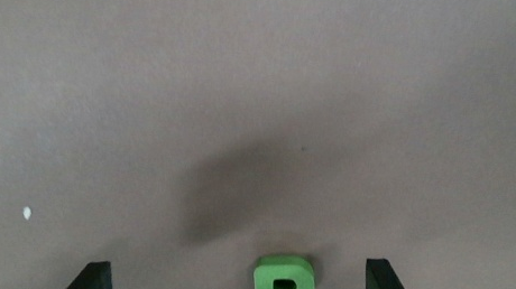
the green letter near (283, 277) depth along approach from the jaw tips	0.01 m
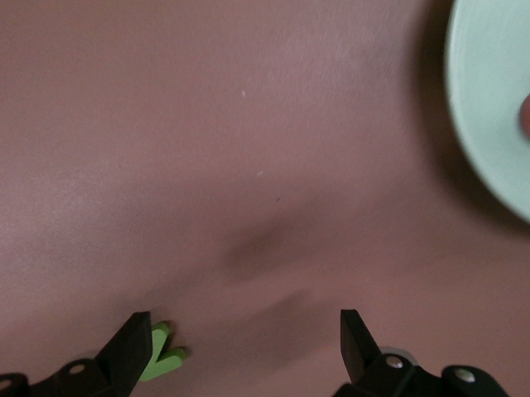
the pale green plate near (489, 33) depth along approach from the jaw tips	0.02 m
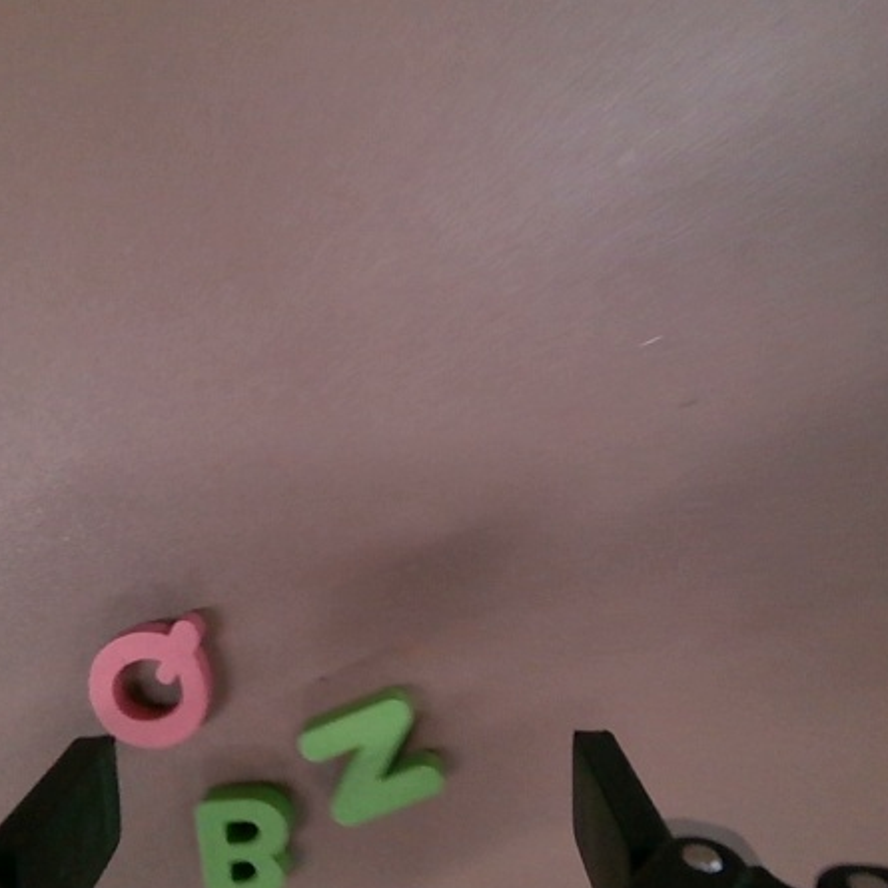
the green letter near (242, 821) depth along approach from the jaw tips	0.05 m
